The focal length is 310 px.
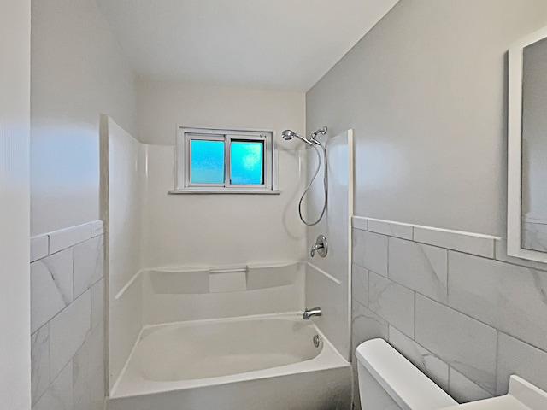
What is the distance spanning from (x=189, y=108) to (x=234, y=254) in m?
1.20

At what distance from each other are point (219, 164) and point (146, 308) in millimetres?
1243

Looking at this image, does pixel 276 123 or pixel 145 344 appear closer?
pixel 145 344

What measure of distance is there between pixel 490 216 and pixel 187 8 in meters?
1.49

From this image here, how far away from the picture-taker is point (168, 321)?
2.34 metres

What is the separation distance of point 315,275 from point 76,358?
1575mm

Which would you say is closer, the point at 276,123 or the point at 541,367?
the point at 541,367

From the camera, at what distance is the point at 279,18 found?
1.50 metres

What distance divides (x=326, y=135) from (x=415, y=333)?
1342 millimetres

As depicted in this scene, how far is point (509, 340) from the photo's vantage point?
873mm

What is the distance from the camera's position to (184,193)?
235cm

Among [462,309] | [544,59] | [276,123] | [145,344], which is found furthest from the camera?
[276,123]

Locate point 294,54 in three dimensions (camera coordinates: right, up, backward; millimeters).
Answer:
(129, 928, -1884)

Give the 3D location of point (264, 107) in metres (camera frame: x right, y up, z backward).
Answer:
(-0.07, 0.80, -2.50)

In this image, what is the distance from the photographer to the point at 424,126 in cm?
121

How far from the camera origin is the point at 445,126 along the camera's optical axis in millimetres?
1104

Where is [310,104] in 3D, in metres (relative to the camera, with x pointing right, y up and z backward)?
(0.30, 0.80, -2.45)

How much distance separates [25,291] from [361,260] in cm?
145

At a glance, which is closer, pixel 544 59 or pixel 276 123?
pixel 544 59

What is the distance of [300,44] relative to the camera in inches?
69.6

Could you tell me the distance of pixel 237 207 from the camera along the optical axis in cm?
246

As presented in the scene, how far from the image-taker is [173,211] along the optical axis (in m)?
2.35

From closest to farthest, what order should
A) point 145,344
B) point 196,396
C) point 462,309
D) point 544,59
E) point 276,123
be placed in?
point 544,59, point 462,309, point 196,396, point 145,344, point 276,123
